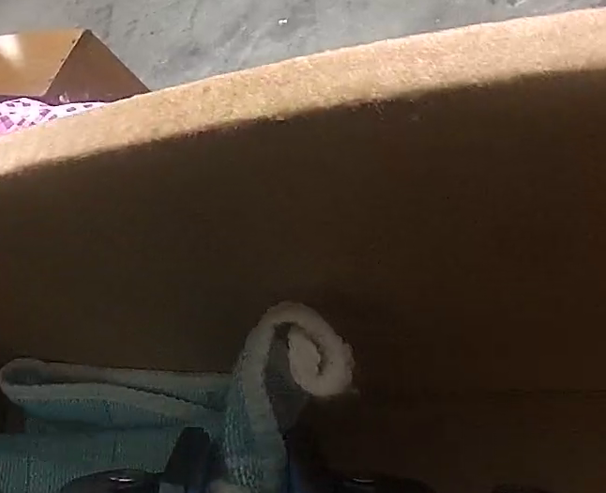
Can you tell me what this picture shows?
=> A teal cloth with a curled, pale edge sits against a brown cardboard wall, with dark gripper parts at the bottom and a pink-and-white patterned item beyond the wall on the left.
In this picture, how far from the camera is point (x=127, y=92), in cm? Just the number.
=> 99.3
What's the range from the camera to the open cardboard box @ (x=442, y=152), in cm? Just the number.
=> 9.6
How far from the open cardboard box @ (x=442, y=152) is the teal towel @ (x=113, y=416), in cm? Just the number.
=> 11.6
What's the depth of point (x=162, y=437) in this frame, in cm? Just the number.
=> 16.9
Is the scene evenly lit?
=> No, bright light hits the top edge of the cardboard while the area below is in deep shadow.
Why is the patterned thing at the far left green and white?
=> It's actually pink and white.
